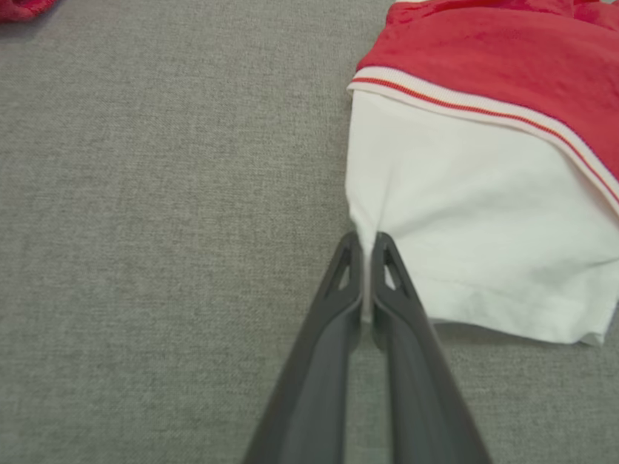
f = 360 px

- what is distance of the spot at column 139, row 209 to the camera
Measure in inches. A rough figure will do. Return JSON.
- {"value_in": 6}
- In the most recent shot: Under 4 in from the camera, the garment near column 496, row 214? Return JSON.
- {"value": false}
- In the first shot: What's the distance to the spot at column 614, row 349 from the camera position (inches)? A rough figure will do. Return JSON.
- {"value_in": 5}
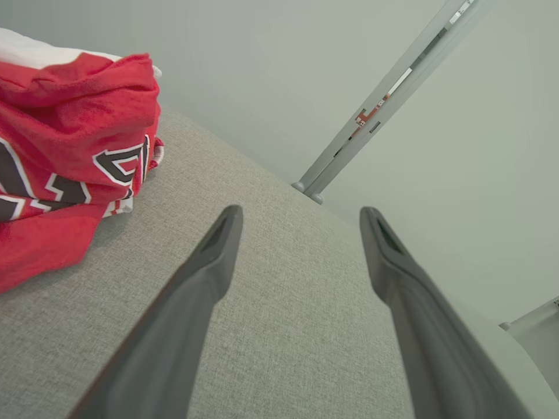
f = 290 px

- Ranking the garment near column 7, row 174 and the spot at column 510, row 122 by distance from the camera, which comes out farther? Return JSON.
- {"value": "spot at column 510, row 122"}
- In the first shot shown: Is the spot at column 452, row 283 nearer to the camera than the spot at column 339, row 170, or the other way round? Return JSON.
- {"value": "spot at column 452, row 283"}
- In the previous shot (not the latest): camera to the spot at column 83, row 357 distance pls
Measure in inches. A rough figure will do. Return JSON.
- {"value_in": 5}
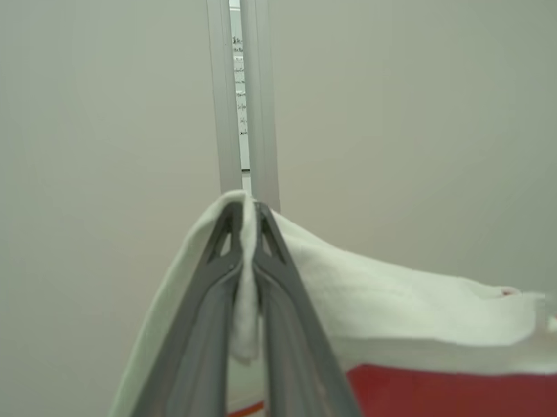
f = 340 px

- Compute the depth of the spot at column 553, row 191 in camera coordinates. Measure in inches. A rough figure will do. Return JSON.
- {"value_in": 27}
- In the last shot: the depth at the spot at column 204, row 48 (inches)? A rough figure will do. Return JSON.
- {"value_in": 17}
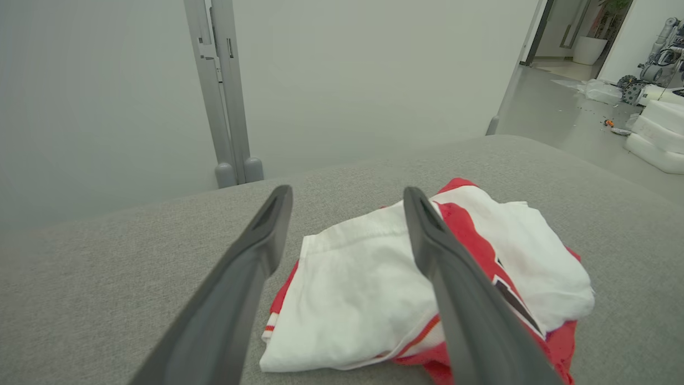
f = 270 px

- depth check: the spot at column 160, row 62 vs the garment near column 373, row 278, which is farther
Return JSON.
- {"value": "spot at column 160, row 62"}
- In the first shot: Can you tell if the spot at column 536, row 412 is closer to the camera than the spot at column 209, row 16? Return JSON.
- {"value": true}
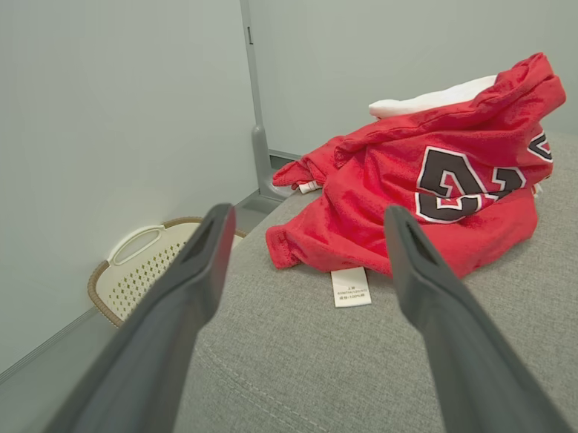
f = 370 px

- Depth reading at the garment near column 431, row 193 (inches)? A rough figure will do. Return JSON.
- {"value_in": 12}
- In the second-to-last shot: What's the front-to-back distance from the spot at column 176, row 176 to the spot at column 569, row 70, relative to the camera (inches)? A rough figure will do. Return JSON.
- {"value_in": 131}
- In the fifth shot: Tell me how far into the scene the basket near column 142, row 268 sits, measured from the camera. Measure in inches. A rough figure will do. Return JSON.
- {"value_in": 26}
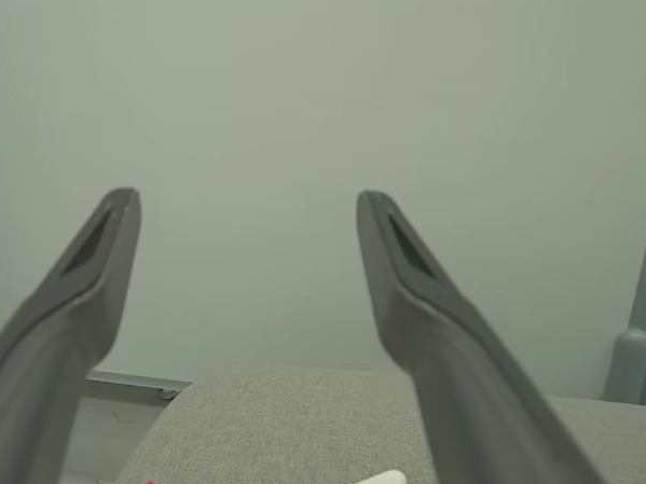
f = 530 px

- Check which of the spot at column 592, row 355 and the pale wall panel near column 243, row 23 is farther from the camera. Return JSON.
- {"value": "spot at column 592, row 355"}
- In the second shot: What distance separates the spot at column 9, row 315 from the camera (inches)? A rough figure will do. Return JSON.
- {"value_in": 6}
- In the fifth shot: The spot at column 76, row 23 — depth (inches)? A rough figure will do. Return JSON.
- {"value_in": 19}
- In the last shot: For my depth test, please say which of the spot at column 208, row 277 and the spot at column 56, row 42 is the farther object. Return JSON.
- {"value": "spot at column 208, row 277"}
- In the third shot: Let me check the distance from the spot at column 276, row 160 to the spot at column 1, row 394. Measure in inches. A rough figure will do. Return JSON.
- {"value_in": 17}
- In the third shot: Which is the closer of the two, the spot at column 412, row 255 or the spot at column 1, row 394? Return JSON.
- {"value": "spot at column 1, row 394"}
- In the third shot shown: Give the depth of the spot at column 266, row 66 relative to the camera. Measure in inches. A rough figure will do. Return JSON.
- {"value_in": 18}
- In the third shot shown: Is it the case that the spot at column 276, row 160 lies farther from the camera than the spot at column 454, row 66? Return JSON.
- {"value": false}
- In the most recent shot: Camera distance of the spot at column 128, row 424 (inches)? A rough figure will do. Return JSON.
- {"value_in": 34}
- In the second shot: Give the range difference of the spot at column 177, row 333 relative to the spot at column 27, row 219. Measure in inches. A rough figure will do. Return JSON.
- {"value_in": -4}
